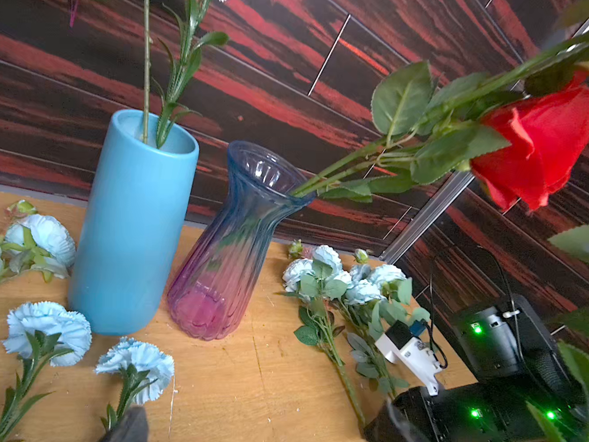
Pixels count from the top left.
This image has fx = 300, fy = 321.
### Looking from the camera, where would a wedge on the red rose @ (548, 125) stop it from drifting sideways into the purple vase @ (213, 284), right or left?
left

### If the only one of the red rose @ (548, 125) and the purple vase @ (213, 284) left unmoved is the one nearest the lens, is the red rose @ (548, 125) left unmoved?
yes

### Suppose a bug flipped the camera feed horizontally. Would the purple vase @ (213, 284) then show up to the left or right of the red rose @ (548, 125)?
right

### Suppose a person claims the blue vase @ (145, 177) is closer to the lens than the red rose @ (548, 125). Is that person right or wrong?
wrong

